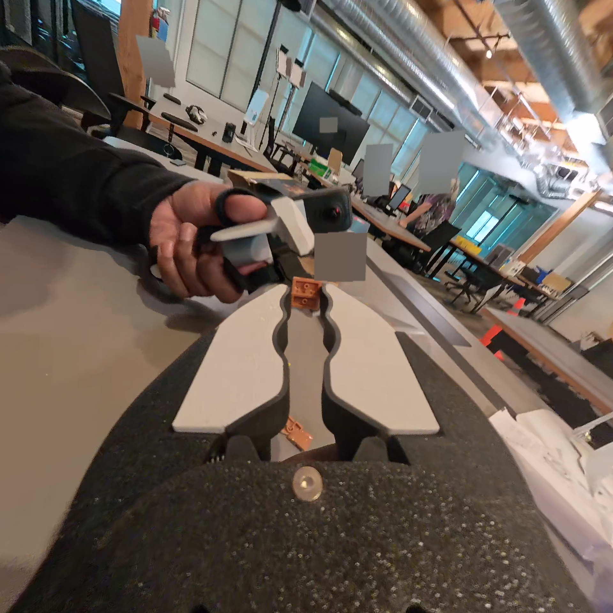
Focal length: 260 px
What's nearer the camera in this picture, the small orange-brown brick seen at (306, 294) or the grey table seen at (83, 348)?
The small orange-brown brick is in front.
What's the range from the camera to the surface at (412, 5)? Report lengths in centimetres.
Looks like 345.2 centimetres.
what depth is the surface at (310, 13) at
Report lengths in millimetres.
About 4368 millimetres from the camera.
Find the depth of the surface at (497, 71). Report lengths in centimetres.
Roughly 398.5 centimetres from the viewpoint.
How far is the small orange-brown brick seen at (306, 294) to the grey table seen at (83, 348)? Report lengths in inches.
I'd say 6.4 inches.
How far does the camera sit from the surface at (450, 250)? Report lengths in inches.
Maybe 158.8 inches.
